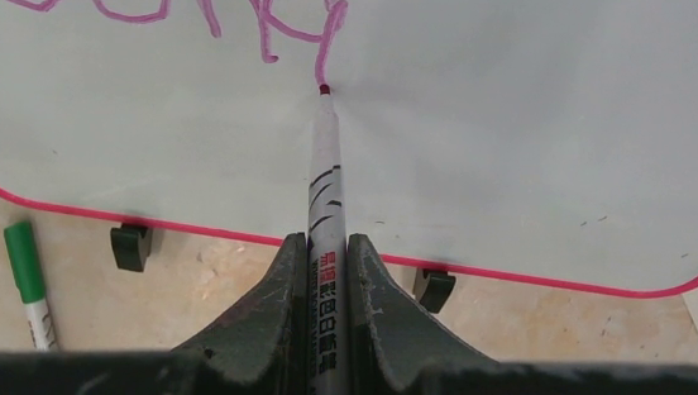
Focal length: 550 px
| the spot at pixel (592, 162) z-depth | 8 inches. |
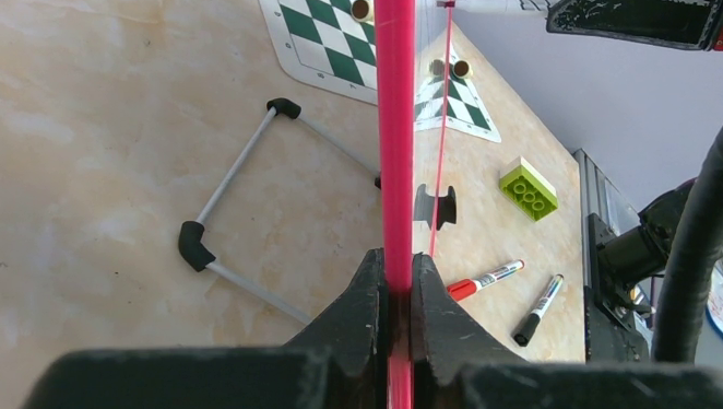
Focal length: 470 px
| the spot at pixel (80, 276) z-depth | 8 inches. |
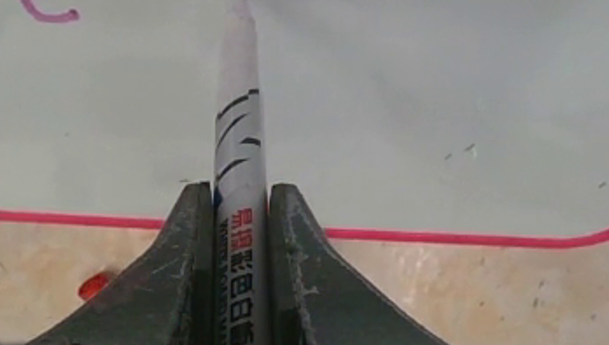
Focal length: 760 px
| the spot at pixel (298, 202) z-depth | 5 inches. |
